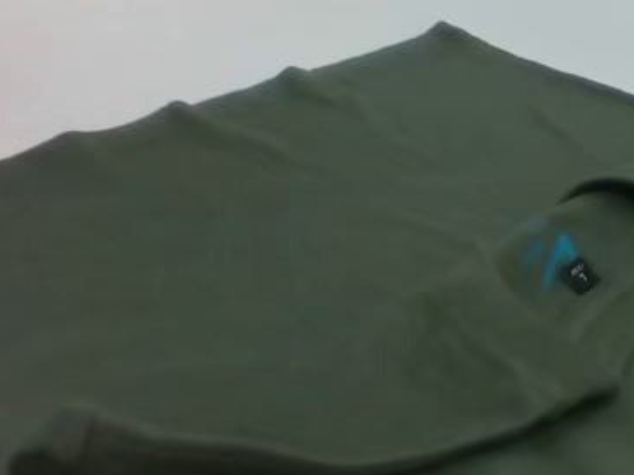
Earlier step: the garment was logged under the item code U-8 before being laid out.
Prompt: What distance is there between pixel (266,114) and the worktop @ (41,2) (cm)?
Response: ~20.4cm

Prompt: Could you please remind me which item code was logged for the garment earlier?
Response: Item code U-8

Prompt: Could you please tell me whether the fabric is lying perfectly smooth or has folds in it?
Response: The fabric is spread out but has some folds and wrinkles in it.

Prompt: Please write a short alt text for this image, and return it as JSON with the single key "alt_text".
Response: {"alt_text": "Dark green garment with a small black label and a blue mark, spread on a pale surface"}

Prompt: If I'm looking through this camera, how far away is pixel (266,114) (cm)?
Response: ~55.0cm

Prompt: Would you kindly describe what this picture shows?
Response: A dark green garment, probably a shirt, lies spread out with some folds on a pale surface, with a small black label and a blue mark visible at the right.

